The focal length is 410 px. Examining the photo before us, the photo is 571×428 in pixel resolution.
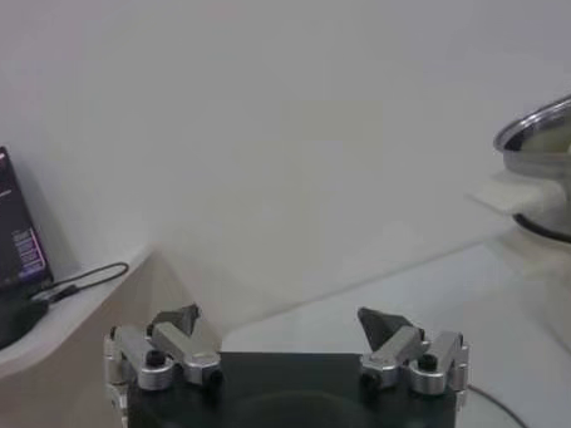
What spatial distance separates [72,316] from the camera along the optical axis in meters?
0.49

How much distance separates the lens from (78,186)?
2.347 feet

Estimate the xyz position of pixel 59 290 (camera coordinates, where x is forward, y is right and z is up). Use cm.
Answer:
(59.4, -33.6, -11.4)

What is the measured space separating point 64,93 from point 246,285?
1.500ft

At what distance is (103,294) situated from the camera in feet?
1.77

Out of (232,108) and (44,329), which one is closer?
(44,329)

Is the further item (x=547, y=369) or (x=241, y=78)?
(x=241, y=78)

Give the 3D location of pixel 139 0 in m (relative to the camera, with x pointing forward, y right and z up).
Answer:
(0.644, -0.233, 0.341)

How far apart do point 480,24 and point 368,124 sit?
21.6 cm

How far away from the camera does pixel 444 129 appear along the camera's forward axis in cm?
66.7

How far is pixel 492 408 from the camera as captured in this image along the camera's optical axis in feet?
1.30

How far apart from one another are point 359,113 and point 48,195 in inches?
22.19

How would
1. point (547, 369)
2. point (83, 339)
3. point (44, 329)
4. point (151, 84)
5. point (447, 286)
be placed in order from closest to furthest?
point (547, 369), point (44, 329), point (447, 286), point (151, 84), point (83, 339)

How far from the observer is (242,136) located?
685 mm

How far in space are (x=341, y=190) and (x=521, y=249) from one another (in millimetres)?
345

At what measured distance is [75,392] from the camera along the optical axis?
808mm

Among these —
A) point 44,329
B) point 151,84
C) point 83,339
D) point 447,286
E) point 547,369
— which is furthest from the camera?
point 83,339

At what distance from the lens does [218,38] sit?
0.65 meters

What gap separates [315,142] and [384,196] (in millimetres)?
146

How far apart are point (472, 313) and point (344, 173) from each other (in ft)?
0.93

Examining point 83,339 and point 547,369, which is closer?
point 547,369

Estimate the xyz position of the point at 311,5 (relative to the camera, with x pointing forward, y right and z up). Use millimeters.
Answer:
(634, 40, 320)

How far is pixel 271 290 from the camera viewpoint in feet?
2.44
